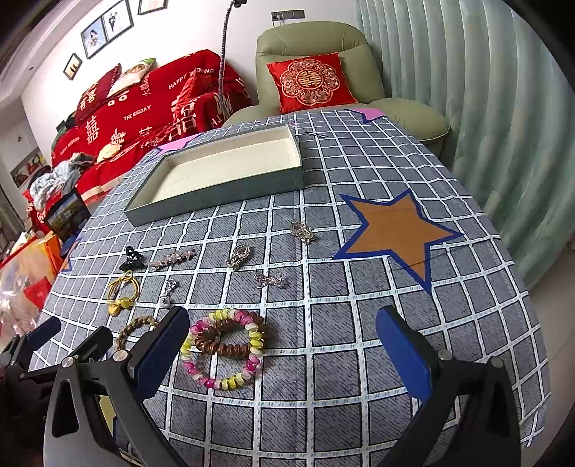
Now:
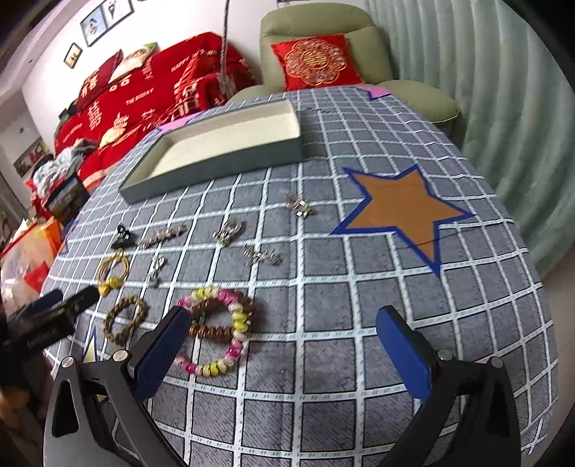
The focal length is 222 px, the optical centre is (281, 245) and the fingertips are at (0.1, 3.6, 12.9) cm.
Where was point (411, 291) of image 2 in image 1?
[405, 307]
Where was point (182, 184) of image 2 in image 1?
[188, 208]
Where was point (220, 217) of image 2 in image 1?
[228, 242]
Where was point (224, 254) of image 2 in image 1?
[234, 277]
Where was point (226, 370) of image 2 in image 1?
[243, 383]
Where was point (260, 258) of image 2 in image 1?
[269, 281]
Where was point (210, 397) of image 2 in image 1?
[229, 408]
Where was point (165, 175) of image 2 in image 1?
[172, 199]
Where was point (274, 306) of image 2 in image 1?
[284, 325]
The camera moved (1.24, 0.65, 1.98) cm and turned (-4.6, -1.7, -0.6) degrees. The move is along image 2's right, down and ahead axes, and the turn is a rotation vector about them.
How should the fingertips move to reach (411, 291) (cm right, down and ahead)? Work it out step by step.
In image 1: (405, 307)
Lens distortion: too large to triangulate
Estimated depth: about 14.3 cm
Right of the camera: about 9.7 cm
Down from the camera: about 3.4 cm
Offset = (right, down, depth) - fingertips = (9.7, 3.4, 14.3) - (0.1, 3.6, 12.9) = (9.6, -0.2, 1.4) cm
Between the fingers? no
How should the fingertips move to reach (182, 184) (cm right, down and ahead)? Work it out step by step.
In image 1: (188, 208)
Lens distortion: too large to triangulate
Estimated depth: about 28.0 cm
Right of the camera: about -13.9 cm
Down from the camera: about -8.6 cm
Offset = (right, down, depth) - fingertips = (-13.9, -8.6, 28.0) - (0.1, 3.6, 12.9) = (-14.0, -12.2, 15.1) cm
Between the fingers? no
